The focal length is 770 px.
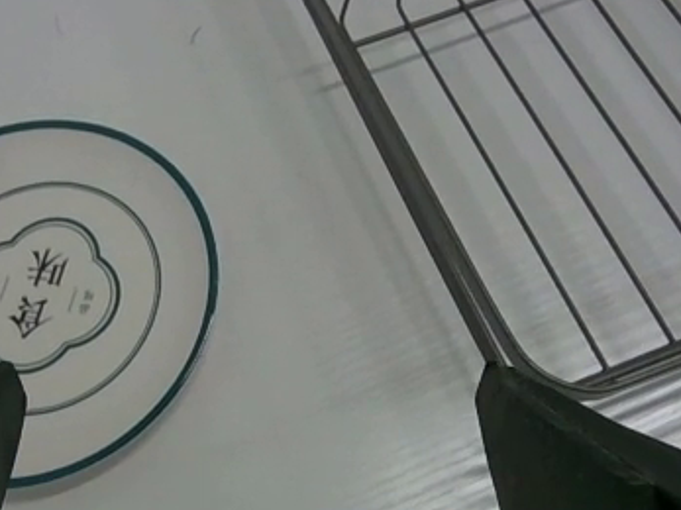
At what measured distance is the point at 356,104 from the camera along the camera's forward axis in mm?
385

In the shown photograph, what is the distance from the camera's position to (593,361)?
1.112 feet

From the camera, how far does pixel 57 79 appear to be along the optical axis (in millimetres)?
409

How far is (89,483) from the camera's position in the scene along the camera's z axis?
0.317 m

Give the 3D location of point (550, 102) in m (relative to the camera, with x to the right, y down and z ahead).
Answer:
(0.104, -0.076, 0.397)

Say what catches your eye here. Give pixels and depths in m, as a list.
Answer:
- pale plate [26, 295]: 0.351 m

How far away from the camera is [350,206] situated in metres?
0.373

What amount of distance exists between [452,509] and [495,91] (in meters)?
0.208

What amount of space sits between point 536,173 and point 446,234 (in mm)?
61

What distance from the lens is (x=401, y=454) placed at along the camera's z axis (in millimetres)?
322

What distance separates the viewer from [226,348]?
13.48 inches

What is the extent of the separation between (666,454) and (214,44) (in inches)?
14.36

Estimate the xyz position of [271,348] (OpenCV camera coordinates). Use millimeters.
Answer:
(-31, 42, 342)

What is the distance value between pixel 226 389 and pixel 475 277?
0.397ft

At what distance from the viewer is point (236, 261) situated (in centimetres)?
36.1

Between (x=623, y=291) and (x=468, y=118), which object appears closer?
(x=623, y=291)

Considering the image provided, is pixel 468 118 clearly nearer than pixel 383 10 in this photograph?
Yes

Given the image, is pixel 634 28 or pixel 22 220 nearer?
pixel 22 220
